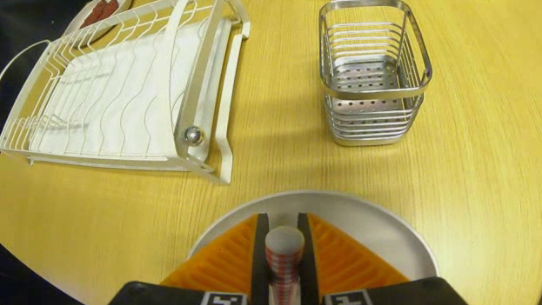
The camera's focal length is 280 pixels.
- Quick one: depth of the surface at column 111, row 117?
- It's about 35.1 cm away.
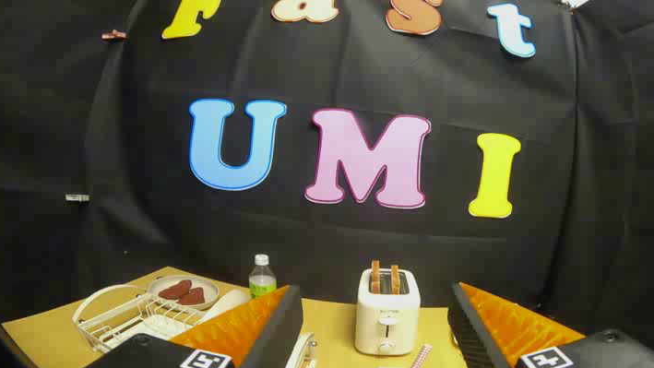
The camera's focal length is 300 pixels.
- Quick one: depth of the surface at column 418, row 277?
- It's about 87.0 cm away.
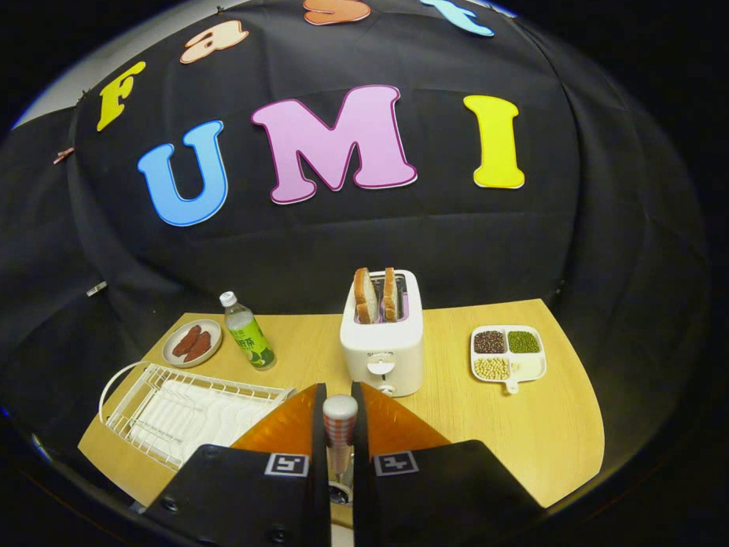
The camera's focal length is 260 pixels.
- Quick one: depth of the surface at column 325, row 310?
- It's about 75.8 cm away.
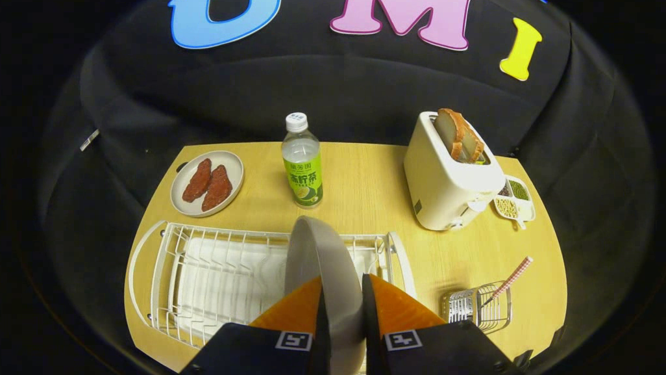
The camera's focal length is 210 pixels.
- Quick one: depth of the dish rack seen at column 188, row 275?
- It's about 30.9 cm away.
